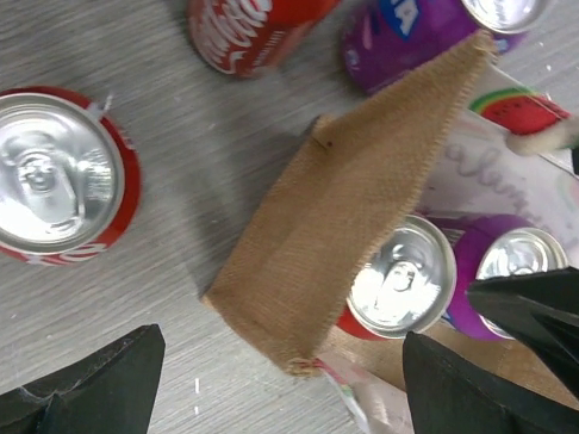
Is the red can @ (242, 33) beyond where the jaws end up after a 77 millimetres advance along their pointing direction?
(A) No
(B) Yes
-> B
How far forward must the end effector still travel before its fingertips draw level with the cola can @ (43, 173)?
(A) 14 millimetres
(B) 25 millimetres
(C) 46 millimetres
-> C
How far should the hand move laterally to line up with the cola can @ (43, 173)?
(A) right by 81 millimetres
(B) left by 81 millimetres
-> B
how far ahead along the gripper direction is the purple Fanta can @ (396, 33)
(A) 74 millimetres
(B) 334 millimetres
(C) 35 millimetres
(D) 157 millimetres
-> D
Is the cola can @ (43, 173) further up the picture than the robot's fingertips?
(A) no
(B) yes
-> B
